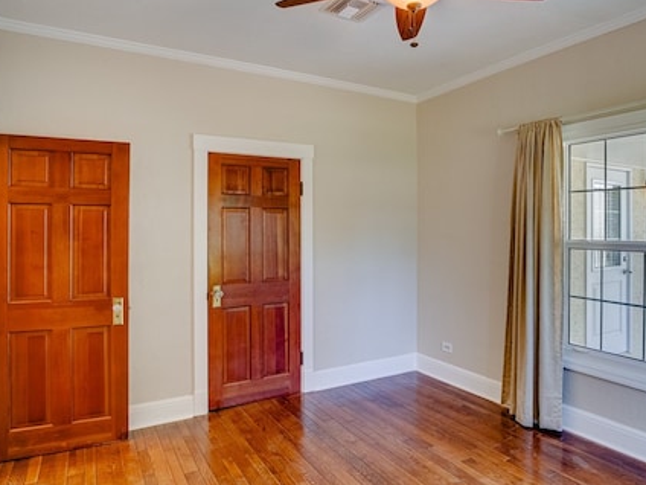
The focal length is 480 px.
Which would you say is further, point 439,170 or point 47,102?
point 439,170

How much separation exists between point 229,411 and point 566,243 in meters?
2.90

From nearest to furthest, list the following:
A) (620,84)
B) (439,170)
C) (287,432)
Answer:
1. (620,84)
2. (287,432)
3. (439,170)

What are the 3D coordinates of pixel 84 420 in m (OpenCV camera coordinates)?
(-1.58, 1.18, 3.42)

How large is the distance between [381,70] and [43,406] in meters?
3.48

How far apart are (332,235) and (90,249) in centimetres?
194

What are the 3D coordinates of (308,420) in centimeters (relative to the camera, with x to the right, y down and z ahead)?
(-10, 134, 370)

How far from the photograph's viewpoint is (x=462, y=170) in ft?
13.9

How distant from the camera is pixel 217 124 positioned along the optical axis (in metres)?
3.92

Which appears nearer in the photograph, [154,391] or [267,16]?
[267,16]

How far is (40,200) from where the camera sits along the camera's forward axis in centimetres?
326

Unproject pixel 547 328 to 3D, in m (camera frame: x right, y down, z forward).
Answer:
(1.57, 0.60, 3.22)

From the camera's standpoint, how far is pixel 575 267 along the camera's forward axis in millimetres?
3363

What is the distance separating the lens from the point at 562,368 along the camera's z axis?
3.28 meters

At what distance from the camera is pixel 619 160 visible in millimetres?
3075

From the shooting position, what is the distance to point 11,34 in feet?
10.8

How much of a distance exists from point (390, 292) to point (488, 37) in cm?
248

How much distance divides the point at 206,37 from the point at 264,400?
2876mm

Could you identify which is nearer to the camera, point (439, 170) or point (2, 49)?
point (2, 49)

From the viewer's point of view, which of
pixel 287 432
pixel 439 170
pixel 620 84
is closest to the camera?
pixel 620 84

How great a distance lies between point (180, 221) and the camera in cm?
380

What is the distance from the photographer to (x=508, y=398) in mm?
3590

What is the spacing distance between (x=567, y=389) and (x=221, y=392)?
2634 mm
